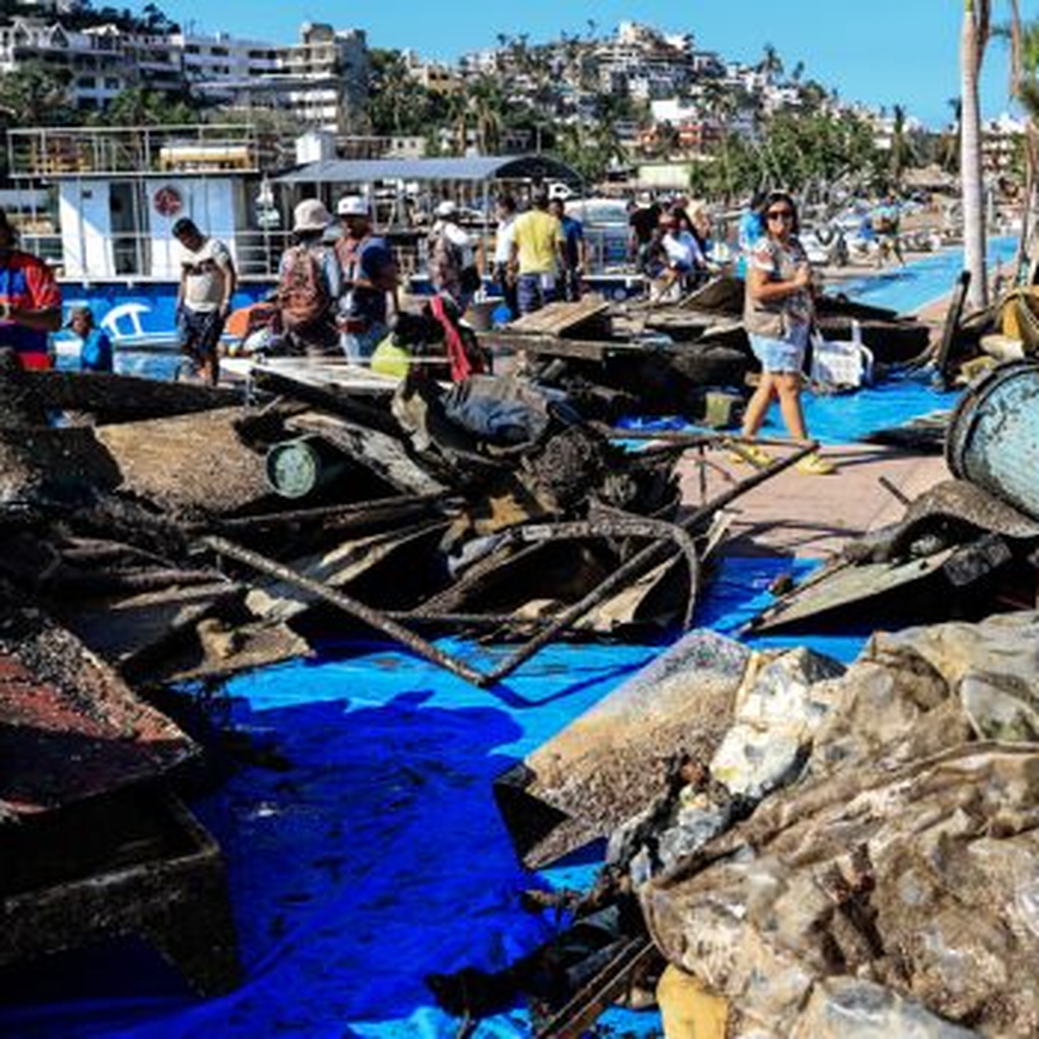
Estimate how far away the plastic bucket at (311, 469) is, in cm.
714.3
